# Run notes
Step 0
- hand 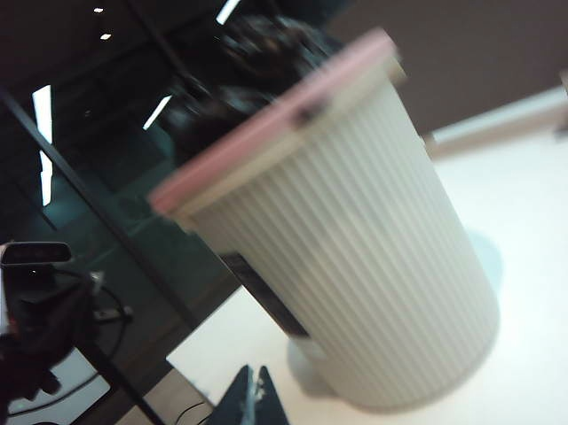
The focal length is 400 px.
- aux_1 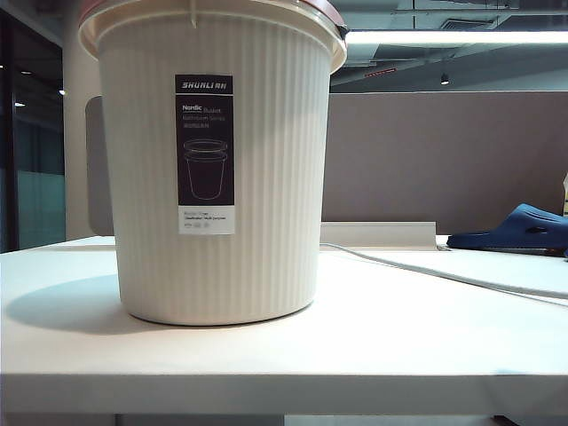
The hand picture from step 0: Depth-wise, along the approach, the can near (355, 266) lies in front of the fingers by 0.178 meters.
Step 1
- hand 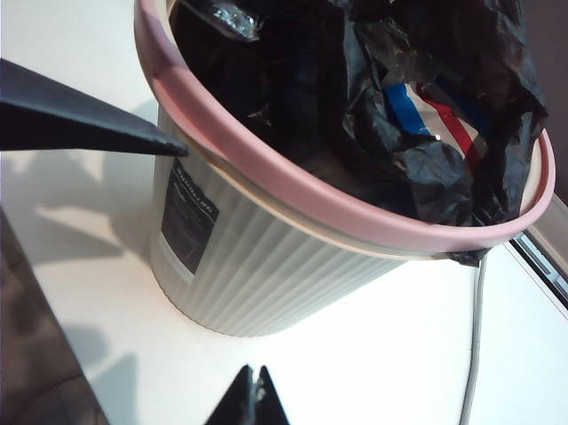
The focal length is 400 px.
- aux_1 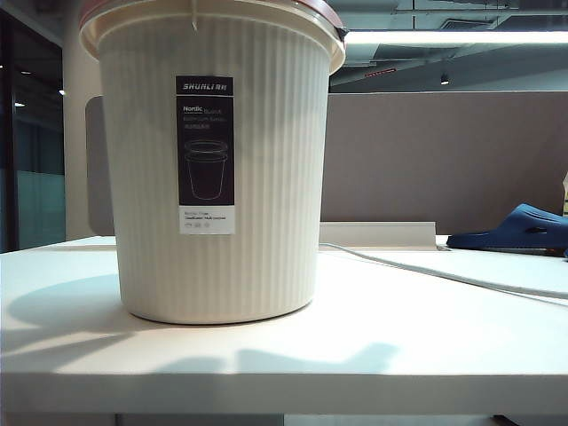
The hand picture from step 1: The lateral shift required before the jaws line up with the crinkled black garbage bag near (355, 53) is 0.031 meters to the right.
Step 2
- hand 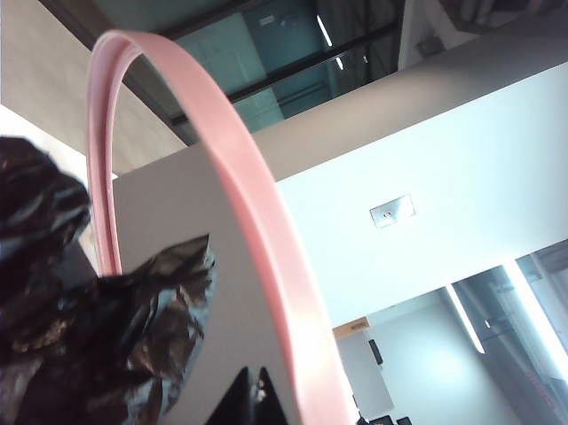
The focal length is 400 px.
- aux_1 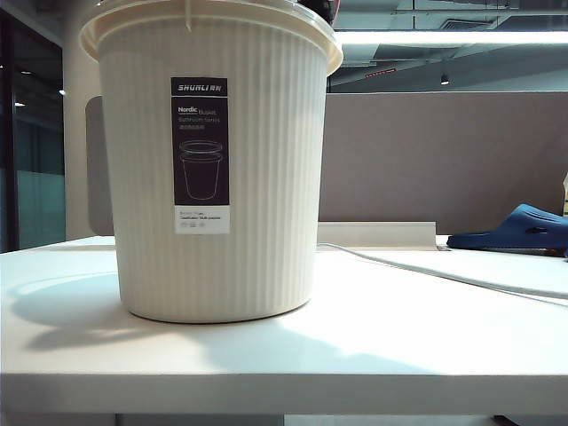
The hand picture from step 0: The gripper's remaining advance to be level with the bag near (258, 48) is 0.294 meters.
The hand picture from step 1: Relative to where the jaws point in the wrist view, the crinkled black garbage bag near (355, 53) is 0.054 meters up.
